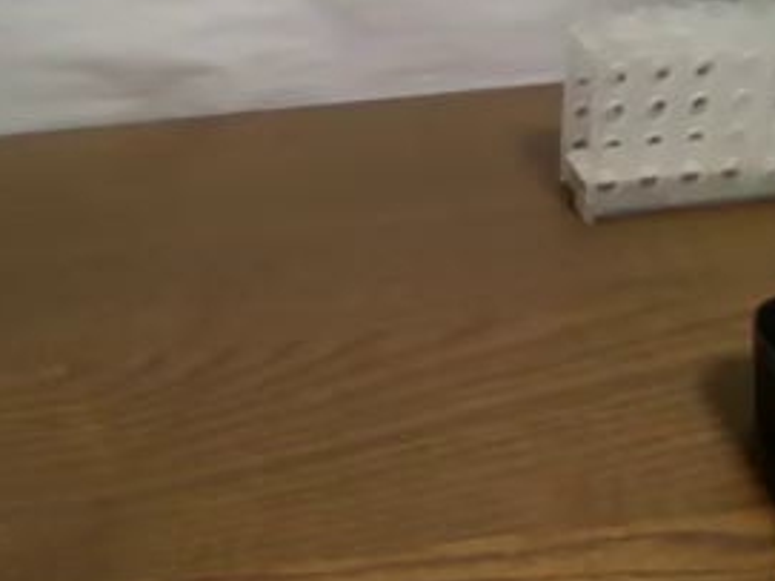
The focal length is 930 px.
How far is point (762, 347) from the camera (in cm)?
33.0
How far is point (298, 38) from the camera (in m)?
0.617
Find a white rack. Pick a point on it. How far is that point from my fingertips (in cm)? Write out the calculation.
Where the fingertips would meet: pixel (336, 560), depth ≈ 9.6 cm
White rack: pixel (750, 98), depth ≈ 46.2 cm
Ahead = object depth - fingertip depth = 46.2 - 9.6 = 36.6 cm
Right of the fingertips ≈ 20.8 cm
Down from the fingertips ≈ -9.5 cm
Straight-line distance = √(ahead² + right² + down²) = √(36.6² + 20.8² + (-9.5)²) = 43.2 cm
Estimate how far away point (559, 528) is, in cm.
31.5
